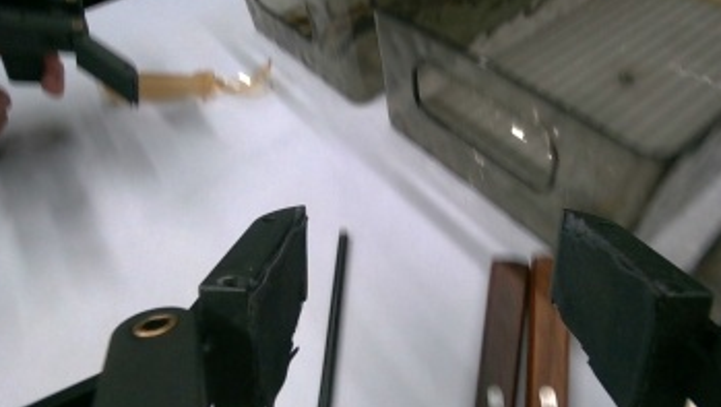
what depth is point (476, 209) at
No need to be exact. about 22 cm
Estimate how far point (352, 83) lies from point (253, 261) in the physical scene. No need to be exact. about 22 cm
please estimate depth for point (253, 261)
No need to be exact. about 7 cm
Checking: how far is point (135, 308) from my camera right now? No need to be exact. about 22 cm
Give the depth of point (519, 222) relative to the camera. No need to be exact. about 21 cm
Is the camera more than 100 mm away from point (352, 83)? yes
